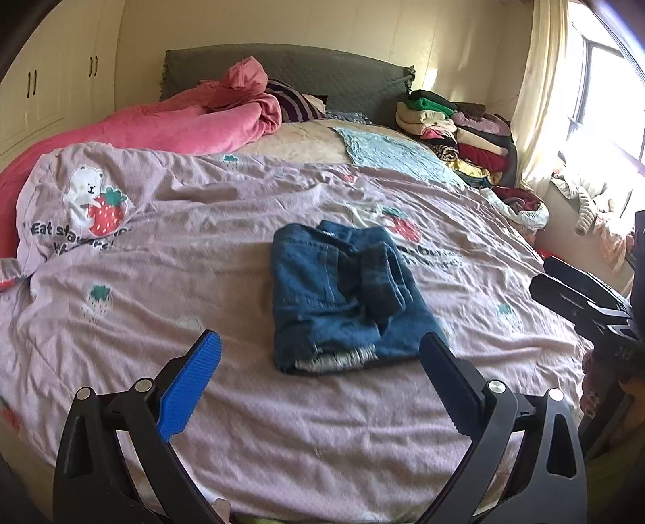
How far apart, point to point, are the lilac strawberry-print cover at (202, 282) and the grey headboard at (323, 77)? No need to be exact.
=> 1992 mm.
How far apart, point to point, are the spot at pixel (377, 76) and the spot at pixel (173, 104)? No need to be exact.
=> 1573 mm.
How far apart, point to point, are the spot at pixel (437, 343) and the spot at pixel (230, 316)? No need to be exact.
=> 218 mm.
